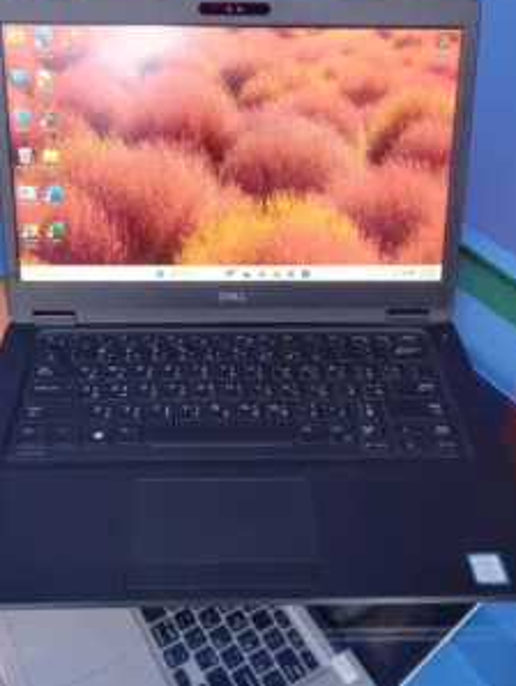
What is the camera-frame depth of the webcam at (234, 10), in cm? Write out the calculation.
Opposite edges: (198, 9), (270, 9)
True size parallel to the image plane ≈ 4.8 cm
Size in the image = 270 − 198 = 72 px
Focal length ≈ 690 px
Distance = focal length × true size ÷ size in the image = 690 × 4.8 ÷ 72 = 46.0 cm
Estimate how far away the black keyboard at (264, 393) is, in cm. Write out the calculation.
Opposite edges: (18, 401), (449, 398)
True size parallel to the image plane ≈ 29.0 cm
Size in the image = √((449 − 18)² + (401 − 398)²) = 431 px
Distance = focal length × true size ÷ size in the image = 690 × 29.0 ÷ 431 = 46.4 cm
